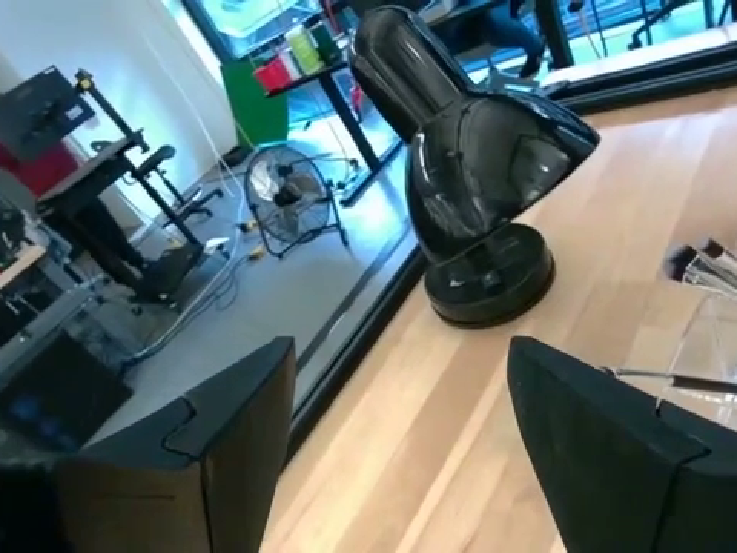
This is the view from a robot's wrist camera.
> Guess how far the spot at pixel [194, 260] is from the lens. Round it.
about 353 centimetres
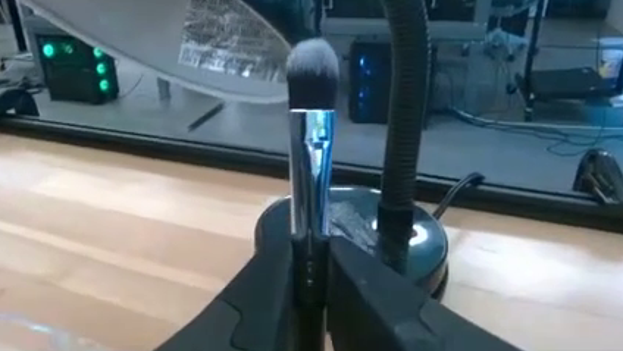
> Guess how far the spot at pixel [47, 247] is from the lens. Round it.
about 34 centimetres
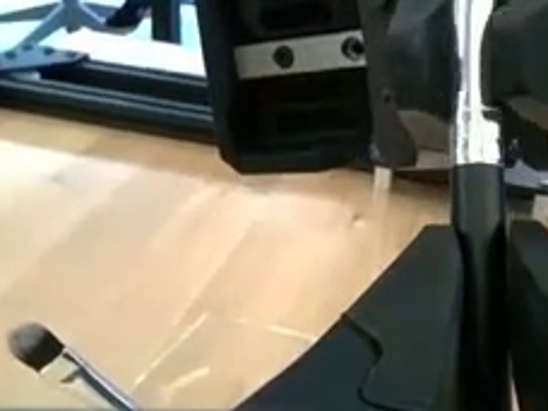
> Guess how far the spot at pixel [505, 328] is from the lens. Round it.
about 9 centimetres
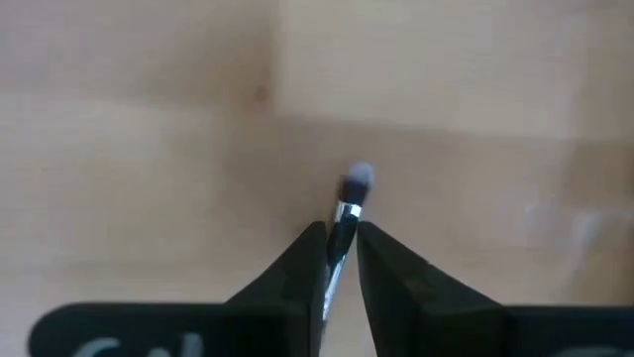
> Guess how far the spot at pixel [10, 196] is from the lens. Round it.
about 8 centimetres
